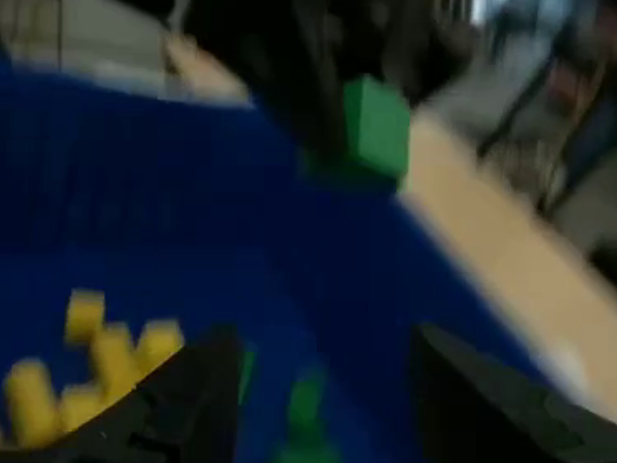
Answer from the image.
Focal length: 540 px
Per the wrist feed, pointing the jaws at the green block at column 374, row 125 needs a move up.
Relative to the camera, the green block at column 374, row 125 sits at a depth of 9 inches.
